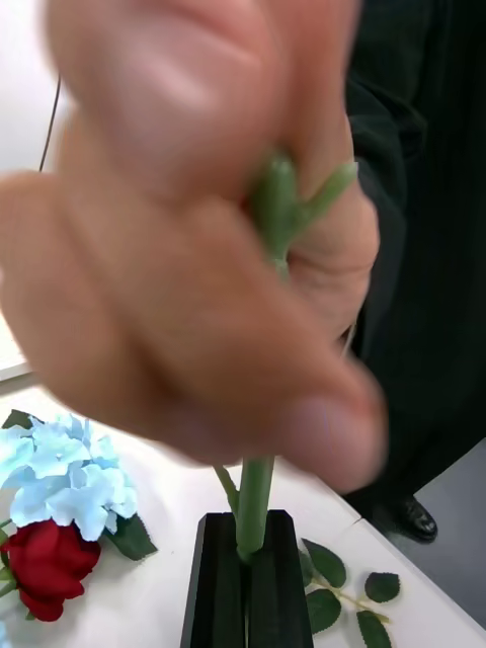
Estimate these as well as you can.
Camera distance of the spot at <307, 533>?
I'd say 43.5 centimeters.
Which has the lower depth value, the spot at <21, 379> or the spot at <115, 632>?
The spot at <115, 632> is in front.
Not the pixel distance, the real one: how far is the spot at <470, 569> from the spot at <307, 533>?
That's roughly 106.5 centimeters.
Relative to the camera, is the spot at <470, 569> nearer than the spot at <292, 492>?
Nope
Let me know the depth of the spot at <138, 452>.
It's about 51.4 centimeters away.
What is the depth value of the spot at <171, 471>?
It's roughly 49.3 centimeters from the lens.
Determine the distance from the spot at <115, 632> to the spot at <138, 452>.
It's about 20.0 centimeters.
